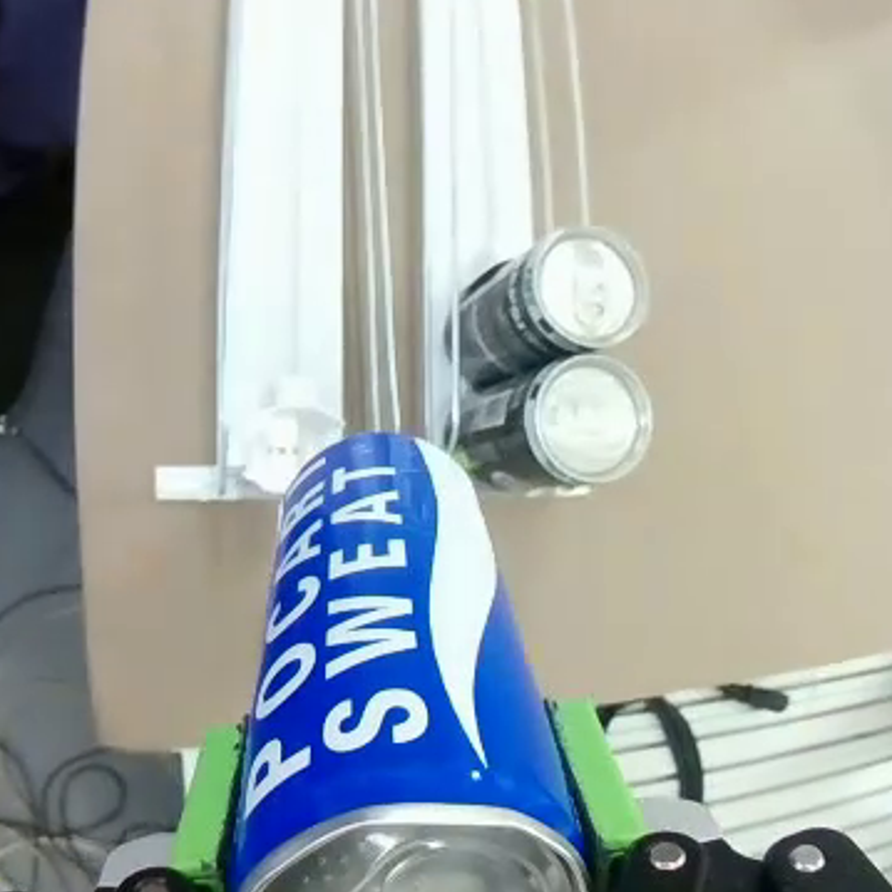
Question: Does the can at <572, 296> stretch wider than 0.77 inches? Write 1 for yes and 0 for no.
Answer: 1

Question: Say the depth of the can at <572, 296>.
Answer: 14 inches.

